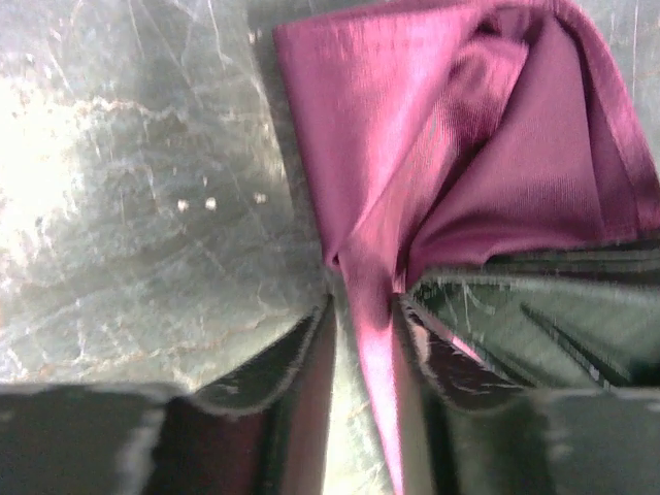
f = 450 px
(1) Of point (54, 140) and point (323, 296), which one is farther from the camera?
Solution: point (323, 296)
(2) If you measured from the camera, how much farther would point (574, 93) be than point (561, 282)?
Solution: 33 millimetres
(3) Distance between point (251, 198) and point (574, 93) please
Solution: 119 millimetres
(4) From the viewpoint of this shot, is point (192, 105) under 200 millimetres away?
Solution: yes
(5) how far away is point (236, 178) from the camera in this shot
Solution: 126 millimetres
